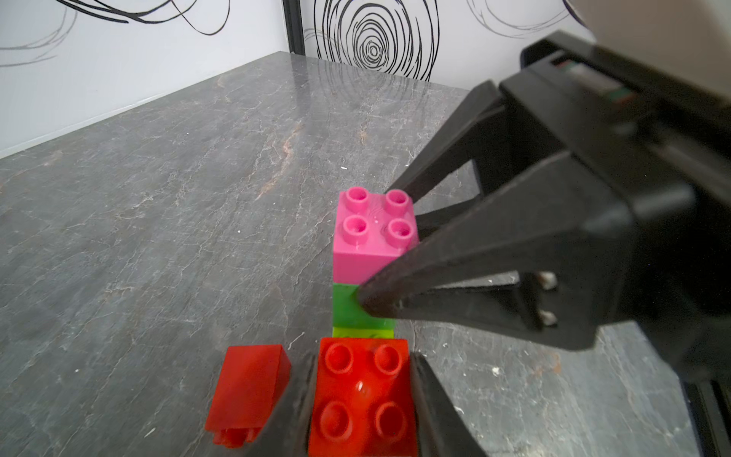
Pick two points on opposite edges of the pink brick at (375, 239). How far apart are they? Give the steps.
Actual size ≈ 3.2 cm
Edges: (374, 274), (378, 194)
Apparent size = √((378 - 374)² + (274 - 194)²) = 80 px
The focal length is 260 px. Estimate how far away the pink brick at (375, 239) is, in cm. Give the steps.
Distance = focal length · actual size / apparent size = 260 · 3.2 / 80 = 10.4 cm
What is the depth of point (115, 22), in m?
0.378
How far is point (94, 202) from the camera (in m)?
0.273
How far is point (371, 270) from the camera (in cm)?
9.6
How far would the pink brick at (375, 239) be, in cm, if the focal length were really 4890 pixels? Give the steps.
Distance = focal length · actual size / apparent size = 4890 · 3.2 / 80 = 195.6 cm
